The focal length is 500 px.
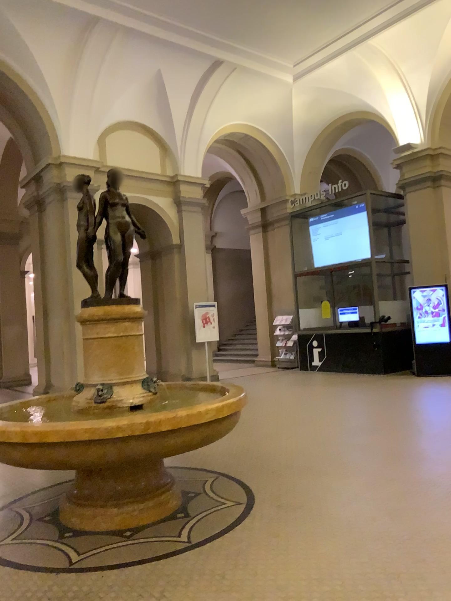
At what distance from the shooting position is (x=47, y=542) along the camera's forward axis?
10.3 feet

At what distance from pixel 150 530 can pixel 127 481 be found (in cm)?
42

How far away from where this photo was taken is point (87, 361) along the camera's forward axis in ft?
11.8

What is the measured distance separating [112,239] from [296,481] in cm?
236

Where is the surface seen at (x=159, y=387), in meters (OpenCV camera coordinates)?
(-0.53, 0.76, 4.05)

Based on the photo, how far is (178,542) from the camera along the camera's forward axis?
3.00 meters

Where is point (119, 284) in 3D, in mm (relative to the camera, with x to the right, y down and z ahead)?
(-789, -74, 3756)

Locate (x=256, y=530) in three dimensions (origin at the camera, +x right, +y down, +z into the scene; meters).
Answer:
(0.20, 1.47, 3.09)

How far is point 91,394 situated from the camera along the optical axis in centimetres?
352

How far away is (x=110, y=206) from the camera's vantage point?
3742 mm

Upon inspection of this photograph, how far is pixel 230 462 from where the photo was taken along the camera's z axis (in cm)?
449

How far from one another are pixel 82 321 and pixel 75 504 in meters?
1.26

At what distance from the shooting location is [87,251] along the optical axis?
3754 millimetres

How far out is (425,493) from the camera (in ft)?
11.6

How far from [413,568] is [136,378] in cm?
215

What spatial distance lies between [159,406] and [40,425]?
781 millimetres

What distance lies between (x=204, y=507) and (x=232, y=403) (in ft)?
2.62

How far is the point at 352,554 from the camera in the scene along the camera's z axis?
2.70 m
